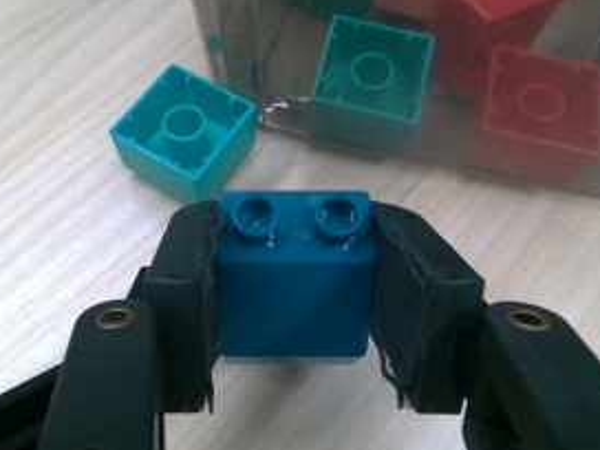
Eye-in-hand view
Question: From this vantage point, how far off is the spot at column 380, row 406?
Answer: roughly 13.1 centimeters

Question: Could you estimate how far the spot at column 598, row 111 is from the camera?
Answer: roughly 12.5 centimeters

Question: How far off is the spot at column 248, row 3 from whoever took this picture?
Answer: roughly 11.9 centimeters

Question: Please tell me the depth of the spot at column 60, row 195 as seen from the camera.
Answer: roughly 15.0 centimeters

Question: Report the point-to-point distance between the spot at column 389, row 20 and the spot at column 598, row 111.
Answer: roughly 5.7 centimeters

Question: distance from camera to the spot at column 389, row 20?
Answer: roughly 11.5 centimeters

